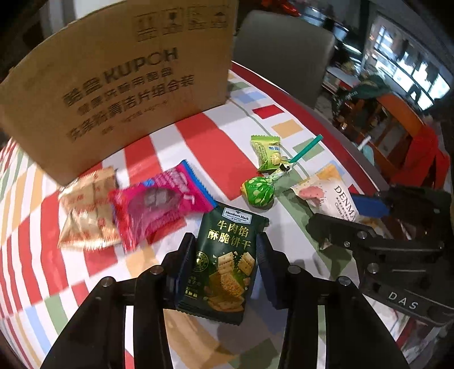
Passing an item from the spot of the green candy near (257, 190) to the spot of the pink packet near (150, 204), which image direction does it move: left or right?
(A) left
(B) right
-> A
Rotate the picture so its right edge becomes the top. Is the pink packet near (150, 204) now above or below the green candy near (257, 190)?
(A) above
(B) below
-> B
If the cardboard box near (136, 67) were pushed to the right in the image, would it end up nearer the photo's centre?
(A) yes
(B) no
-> A
